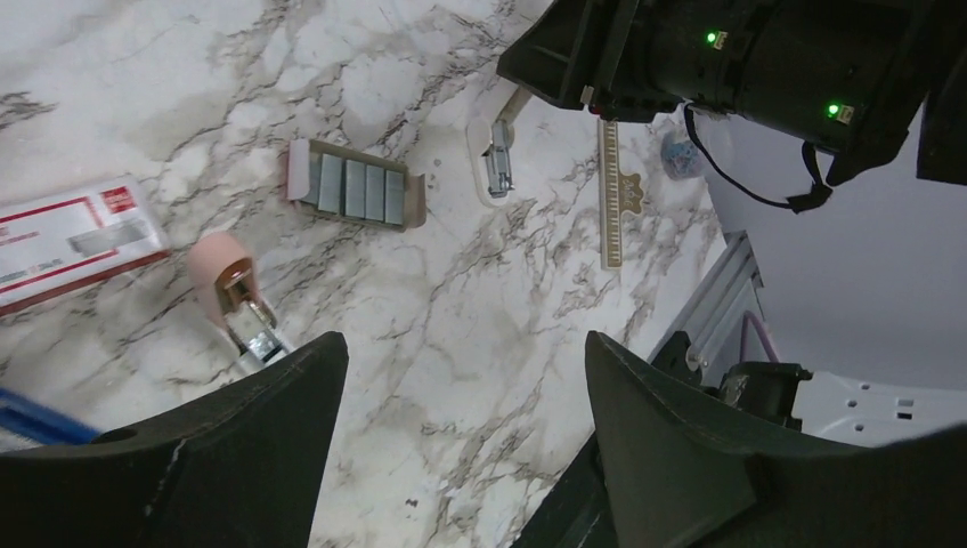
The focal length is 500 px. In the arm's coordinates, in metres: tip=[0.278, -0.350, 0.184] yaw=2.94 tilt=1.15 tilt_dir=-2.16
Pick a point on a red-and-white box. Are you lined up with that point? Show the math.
Red-and-white box: at (82, 234)
Spot straight below the gripper: (280, 346)
Gap right in the picture ≈ -0.091 m
Gap up in the picture ≈ 0.047 m
Picture right, in the arm's axes = (cos(yaw), sin(yaw)) = (cos(2.94), sin(2.94)) = (-0.980, 0.200)
Picture up, in the arm's axes = (-sin(yaw), cos(yaw)) = (-0.200, -0.980)
Move = gap right × picture right + gap up × picture up = -0.091 × (-0.980, 0.200) + 0.047 × (-0.200, -0.980) = (0.080, -0.064) m
Goal = tip + move = (0.278, -0.350) + (0.080, -0.064) = (0.358, -0.414) m
Distance to move = √(0.080² + (-0.064)²) = 0.102 m
Lined up (within 0.02 m)? 0.102 ≥ 0.02, so no
